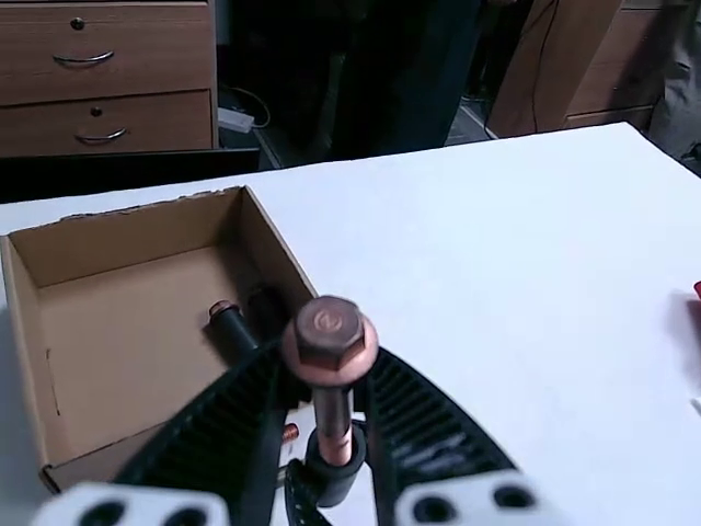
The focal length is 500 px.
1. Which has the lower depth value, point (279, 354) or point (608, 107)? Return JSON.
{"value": "point (279, 354)"}
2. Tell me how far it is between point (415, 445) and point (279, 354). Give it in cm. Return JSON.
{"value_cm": 3.9}
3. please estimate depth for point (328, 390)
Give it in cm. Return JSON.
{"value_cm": 11.0}
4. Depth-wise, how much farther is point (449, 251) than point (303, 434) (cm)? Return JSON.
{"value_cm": 12.3}
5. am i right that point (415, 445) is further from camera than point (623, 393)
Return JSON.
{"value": false}
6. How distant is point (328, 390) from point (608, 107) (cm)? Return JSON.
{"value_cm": 157.2}
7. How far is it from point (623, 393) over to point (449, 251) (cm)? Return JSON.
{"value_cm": 15.5}
